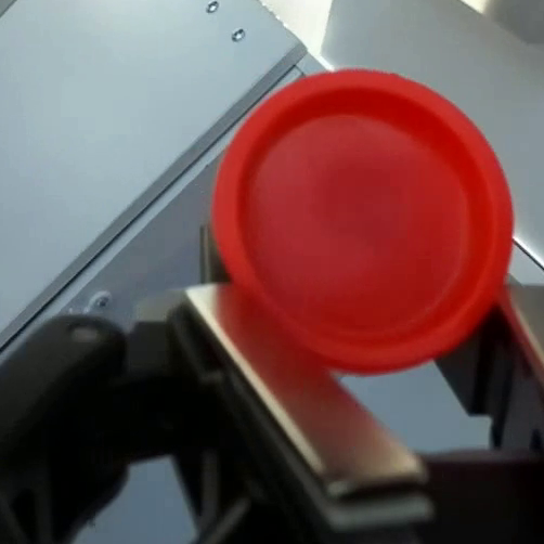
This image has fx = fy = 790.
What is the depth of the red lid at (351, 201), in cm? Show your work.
Real span ~ 4.6 cm
Opposite edges: (253, 113), (481, 318)
Span in the image = sqrt((481 - 253)**2 + (318 - 113)**2) = 307 px
Depth = focal length * real span / span in the image = 790 * 4.6 / 307 = 11.8 cm
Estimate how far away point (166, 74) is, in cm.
43.8
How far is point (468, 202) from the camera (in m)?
0.125
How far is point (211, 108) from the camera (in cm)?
40.4
